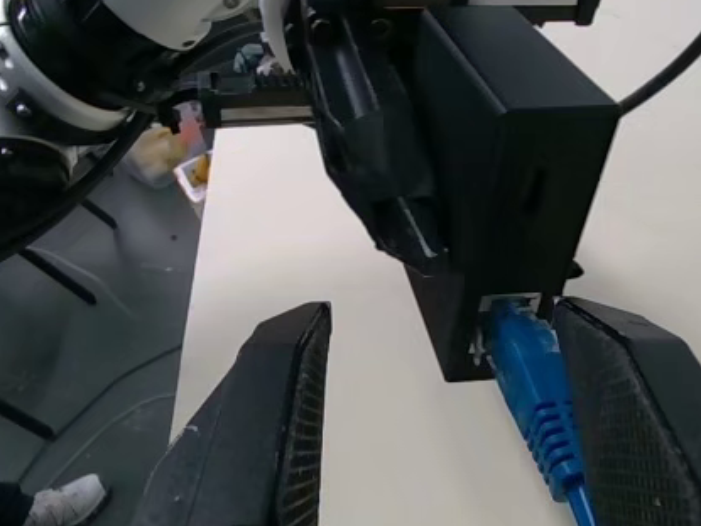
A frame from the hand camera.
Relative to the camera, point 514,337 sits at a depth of twelve centimetres.
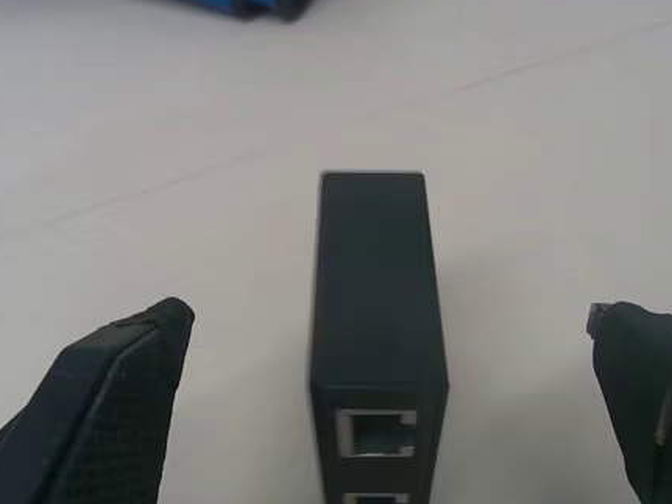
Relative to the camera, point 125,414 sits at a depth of seven centimetres.
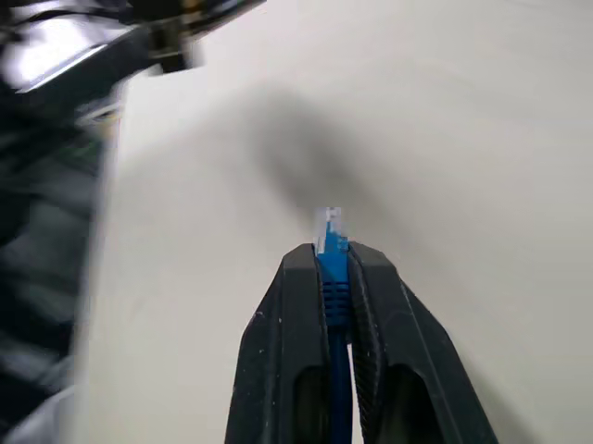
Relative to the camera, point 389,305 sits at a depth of seven centimetres.
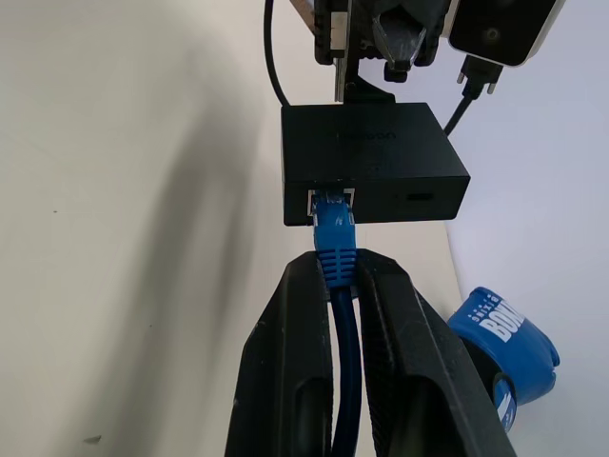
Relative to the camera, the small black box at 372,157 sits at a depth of twelve centimetres.
